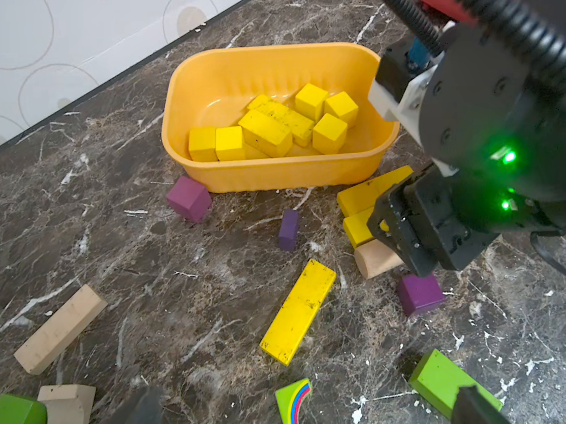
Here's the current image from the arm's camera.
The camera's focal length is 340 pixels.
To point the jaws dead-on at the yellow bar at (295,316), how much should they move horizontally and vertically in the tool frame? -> It's 10 millimeters to the left and 133 millimeters down.
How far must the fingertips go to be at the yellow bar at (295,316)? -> 218 millimeters, roughly.
